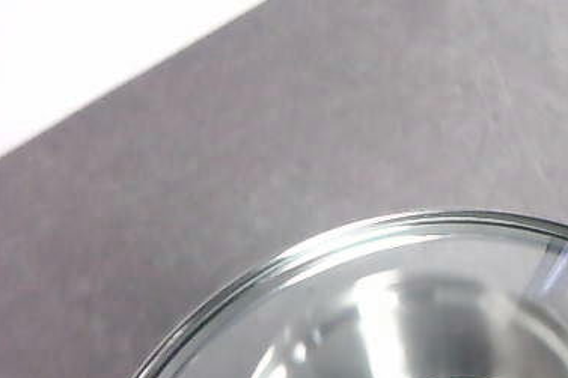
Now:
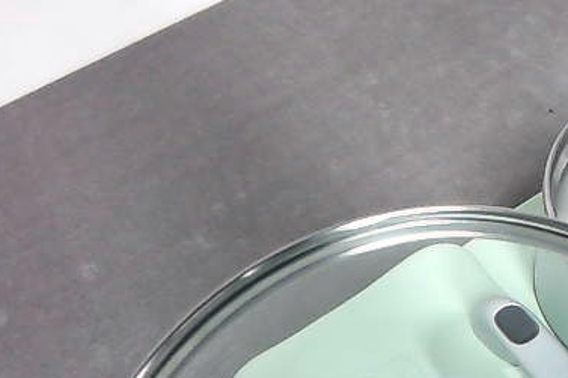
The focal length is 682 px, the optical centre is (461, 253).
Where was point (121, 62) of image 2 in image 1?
out of view
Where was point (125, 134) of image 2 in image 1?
out of view
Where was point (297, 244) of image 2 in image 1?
moved
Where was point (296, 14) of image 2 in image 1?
out of view
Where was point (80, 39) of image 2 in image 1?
out of view
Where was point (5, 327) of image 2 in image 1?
out of view
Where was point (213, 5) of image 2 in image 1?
out of view
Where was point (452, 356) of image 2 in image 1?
out of view
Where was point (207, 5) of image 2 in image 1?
out of view
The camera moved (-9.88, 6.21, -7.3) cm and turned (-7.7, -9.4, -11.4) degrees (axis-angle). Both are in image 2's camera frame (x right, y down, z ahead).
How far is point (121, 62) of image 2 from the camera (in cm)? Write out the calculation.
Same point in image 1: out of view, so can't triangulate
Depth ≈ 60.4 cm
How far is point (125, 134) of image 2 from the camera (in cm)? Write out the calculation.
Same point in image 1: out of view, so can't triangulate
Depth ≈ 56.3 cm
